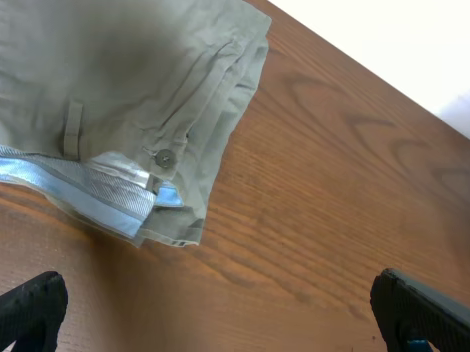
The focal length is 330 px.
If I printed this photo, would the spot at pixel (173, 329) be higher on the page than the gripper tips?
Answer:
no
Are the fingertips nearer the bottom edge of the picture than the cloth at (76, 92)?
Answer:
yes
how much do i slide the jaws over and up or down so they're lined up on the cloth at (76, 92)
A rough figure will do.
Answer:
left by 12 centimeters, up by 1 centimeter
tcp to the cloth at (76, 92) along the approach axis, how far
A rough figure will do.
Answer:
20 centimeters
